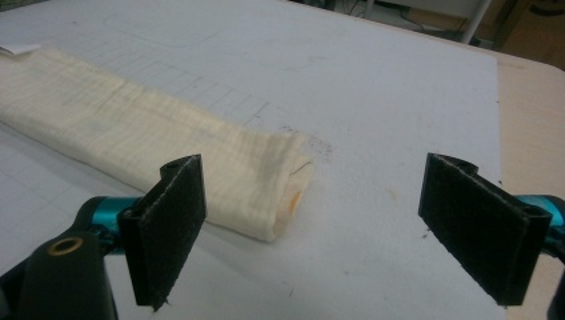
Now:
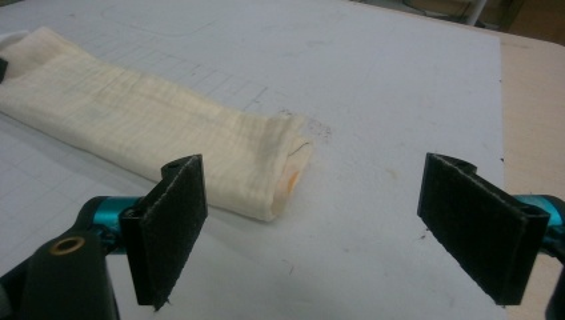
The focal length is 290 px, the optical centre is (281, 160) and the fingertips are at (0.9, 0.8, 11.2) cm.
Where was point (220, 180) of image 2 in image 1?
[222, 199]
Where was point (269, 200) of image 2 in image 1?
[271, 220]
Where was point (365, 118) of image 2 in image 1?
[366, 136]
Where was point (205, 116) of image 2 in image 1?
[207, 131]
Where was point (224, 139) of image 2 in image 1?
[226, 155]
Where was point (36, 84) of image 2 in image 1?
[34, 93]
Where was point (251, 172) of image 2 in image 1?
[253, 191]
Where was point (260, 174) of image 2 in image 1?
[262, 192]
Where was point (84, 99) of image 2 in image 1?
[85, 111]
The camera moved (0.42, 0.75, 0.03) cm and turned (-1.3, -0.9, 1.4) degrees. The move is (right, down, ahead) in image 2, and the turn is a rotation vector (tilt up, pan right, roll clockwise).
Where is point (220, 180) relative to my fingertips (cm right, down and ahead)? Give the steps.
Same point in image 1: (222, 199)
Lens distortion: small
Corrected for the turn = (222, 199) rotated by (1.3, 0.9, -1.4) degrees = (228, 194)
Parallax in y = 194 - 180 = 14 px
Pixels from centre = 194 - 160 = 34 px
Depth = (focal length * move down - pixels from centre * move ahead) / parallax = (290 * 0.75 - 34 * 0.03) / 14 = (217.5 - 1.02) / 14 = 216.48 / 14 = 15.5 cm
Right of the camera = (x - centre x) * depth / focal length = (220 - 281) * 15.5 / 290 = -3.3 cm
Down from the camera = (y - centre y) * depth / focal length = (180 - 160) * 15.5 / 290 = 1.1 cm
From the fingertips = (right, down, depth) - fingertips = (-3.3, 1.1, 15.5) - (0.9, 0.8, 11.2) = (-4.2, 0.3, 4.3) cm
Is that point where the fingertips would close? no
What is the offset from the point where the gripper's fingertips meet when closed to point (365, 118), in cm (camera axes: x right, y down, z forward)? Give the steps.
Same point in image 1: (366, 136)
Lens distortion: small
Corrected for the turn = (366, 136) rotated by (1.3, 0.9, -1.4) degrees = (370, 127)
Parallax in y = 127 - 118 = 9 px, too small to triangulate
Depth by eye ~ 23.8 cm
Right of the camera = (x - centre x) * depth / focal length = (365 - 281) * 23.8 / 290 = 6.9 cm
Down from the camera = (y - centre y) * depth / focal length = (118 - 160) * 23.8 / 290 = -3.4 cm
From the fingertips = (right, down, depth) - fingertips = (6.9, -3.4, 23.8) - (0.9, 0.8, 11.2) = (6.0, -4.2, 12.6) cm
Is that point where the fingertips would close? no
